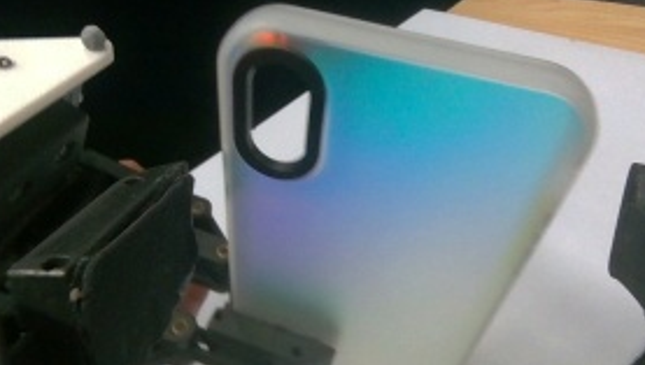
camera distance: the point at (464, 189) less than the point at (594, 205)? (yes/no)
yes

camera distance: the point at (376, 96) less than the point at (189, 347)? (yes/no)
yes

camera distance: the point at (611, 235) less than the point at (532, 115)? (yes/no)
no

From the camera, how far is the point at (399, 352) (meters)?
0.159

